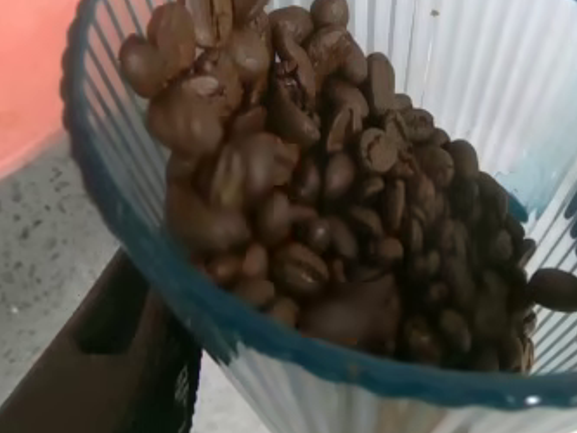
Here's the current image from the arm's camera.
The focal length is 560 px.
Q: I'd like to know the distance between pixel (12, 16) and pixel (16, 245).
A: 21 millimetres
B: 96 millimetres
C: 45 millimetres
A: B
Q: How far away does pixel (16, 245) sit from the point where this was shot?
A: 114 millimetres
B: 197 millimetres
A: B
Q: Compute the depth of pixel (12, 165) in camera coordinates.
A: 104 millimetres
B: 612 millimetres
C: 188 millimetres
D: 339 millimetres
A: A
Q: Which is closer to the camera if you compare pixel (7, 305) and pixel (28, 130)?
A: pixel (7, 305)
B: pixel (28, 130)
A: B
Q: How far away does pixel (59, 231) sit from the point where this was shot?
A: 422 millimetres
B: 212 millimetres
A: B
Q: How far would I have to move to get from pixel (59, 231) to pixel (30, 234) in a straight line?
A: 12 millimetres
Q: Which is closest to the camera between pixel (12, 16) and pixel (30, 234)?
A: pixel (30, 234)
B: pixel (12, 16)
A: B
